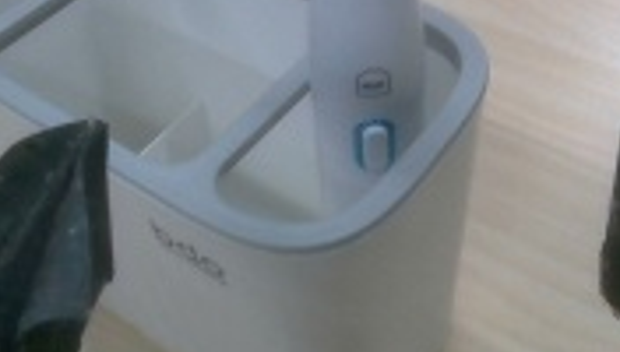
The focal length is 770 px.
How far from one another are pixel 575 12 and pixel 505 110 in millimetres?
74

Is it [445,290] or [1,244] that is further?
[445,290]

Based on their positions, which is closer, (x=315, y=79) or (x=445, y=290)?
(x=315, y=79)

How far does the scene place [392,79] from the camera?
15.0 centimetres

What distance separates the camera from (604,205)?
0.282 m

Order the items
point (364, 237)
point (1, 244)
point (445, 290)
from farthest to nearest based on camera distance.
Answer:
point (445, 290)
point (364, 237)
point (1, 244)

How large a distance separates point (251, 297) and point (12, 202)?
0.090 meters

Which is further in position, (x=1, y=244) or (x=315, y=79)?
(x=315, y=79)

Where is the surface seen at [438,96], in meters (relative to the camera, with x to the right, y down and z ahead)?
(0.029, -0.018, 0.174)

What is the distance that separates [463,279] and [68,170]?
0.661 ft

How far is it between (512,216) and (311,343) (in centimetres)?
13.4

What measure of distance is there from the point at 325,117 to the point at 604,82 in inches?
7.94

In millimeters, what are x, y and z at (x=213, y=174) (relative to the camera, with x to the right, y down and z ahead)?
(-19, -1, 152)

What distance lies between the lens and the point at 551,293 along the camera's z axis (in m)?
0.261

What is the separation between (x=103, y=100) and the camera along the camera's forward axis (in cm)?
27.2

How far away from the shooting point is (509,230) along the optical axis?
278mm

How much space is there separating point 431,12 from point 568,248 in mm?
129

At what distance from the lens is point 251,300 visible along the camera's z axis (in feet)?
0.530

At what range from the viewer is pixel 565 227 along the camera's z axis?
0.277 meters

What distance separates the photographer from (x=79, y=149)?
8.8cm

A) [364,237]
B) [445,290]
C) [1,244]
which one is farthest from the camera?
[445,290]

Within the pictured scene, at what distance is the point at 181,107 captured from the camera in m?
0.279

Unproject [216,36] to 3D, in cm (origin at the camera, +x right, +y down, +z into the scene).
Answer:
(-3.0, -4.4, 24.0)
